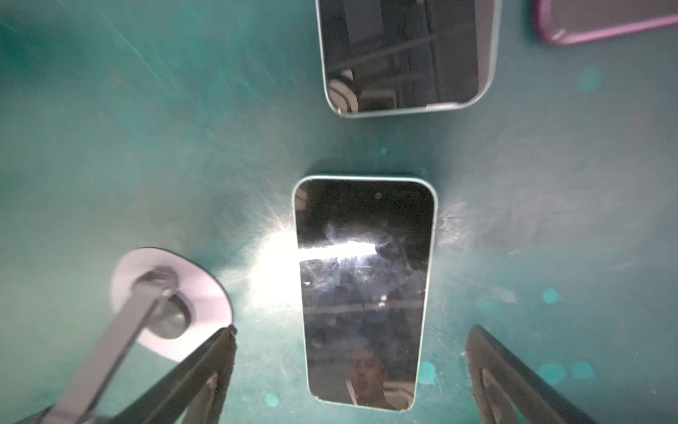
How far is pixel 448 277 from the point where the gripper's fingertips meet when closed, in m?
0.069

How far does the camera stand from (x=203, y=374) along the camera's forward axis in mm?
76

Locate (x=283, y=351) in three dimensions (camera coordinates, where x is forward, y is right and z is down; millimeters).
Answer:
(160, -45, 93)

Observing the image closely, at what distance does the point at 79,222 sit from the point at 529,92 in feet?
0.828

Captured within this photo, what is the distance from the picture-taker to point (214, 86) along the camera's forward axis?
0.377ft

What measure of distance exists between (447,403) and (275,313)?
128mm

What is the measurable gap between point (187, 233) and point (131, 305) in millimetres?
46

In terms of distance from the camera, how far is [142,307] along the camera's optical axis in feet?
0.435

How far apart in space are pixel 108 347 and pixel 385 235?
15.2 centimetres

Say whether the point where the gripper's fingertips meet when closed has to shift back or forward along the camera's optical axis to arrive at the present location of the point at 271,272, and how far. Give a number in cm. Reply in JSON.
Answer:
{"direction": "forward", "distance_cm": 4.8}

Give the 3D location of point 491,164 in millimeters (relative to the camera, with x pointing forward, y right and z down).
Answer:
(114, 67, -18)

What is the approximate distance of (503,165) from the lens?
4.47 inches

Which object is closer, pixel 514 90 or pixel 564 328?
pixel 514 90

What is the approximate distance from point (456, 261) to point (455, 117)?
70mm

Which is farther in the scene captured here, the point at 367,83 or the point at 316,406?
the point at 316,406

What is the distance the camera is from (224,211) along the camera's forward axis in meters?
0.133

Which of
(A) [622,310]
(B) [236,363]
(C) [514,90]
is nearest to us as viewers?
(C) [514,90]

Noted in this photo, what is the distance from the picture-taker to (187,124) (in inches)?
4.77

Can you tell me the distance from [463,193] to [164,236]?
0.560 ft

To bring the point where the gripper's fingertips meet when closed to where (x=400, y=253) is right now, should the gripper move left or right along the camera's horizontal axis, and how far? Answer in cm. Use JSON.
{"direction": "right", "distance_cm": 2.7}

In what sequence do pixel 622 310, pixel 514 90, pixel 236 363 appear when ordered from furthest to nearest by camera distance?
pixel 236 363
pixel 622 310
pixel 514 90

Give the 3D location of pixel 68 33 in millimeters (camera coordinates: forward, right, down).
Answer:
(114, -136, -76)

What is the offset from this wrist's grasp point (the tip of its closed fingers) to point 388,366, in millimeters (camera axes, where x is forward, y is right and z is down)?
(55, 25, 45)

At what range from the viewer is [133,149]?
12.8cm

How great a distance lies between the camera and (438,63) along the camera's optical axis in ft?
0.332

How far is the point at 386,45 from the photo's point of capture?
0.102 meters

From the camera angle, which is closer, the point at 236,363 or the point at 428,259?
the point at 428,259
